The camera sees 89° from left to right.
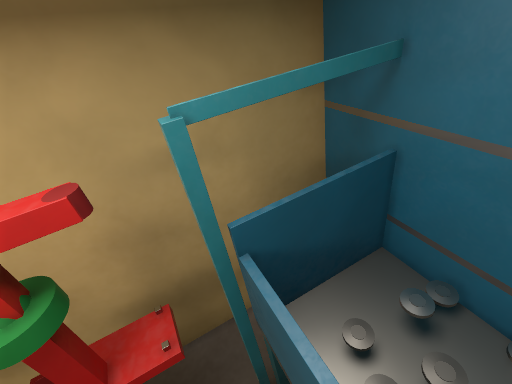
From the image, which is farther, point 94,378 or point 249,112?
point 249,112

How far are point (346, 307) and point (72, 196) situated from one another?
3.896ft

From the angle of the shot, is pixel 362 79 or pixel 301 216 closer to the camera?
pixel 301 216

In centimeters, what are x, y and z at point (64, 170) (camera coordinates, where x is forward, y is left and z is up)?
(114.9, 84.0, 9.4)

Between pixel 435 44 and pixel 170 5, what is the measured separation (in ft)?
3.266

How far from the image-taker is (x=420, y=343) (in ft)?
3.491

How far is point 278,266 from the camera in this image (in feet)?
3.692

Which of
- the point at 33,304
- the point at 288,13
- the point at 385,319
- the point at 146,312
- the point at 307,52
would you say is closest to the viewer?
the point at 33,304

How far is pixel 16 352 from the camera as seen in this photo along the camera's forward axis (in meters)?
0.723

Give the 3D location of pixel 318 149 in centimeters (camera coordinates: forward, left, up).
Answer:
(178.9, -42.7, 29.0)

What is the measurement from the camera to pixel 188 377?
6.134 ft

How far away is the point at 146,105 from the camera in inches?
46.62

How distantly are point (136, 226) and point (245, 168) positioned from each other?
2.267ft

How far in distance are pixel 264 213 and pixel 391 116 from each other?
690 millimetres

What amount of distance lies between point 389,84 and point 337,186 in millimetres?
461

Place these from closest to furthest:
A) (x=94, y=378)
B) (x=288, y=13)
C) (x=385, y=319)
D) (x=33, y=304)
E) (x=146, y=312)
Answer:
(x=33, y=304) → (x=94, y=378) → (x=385, y=319) → (x=288, y=13) → (x=146, y=312)

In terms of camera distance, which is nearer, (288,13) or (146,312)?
(288,13)

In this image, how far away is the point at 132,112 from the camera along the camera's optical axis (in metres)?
1.171

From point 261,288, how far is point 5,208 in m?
0.739

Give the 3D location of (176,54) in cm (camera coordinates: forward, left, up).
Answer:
(115.0, 34.9, 60.4)

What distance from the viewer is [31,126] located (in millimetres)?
1030

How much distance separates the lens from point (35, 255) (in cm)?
125.0

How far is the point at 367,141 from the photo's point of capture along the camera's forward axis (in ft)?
4.199
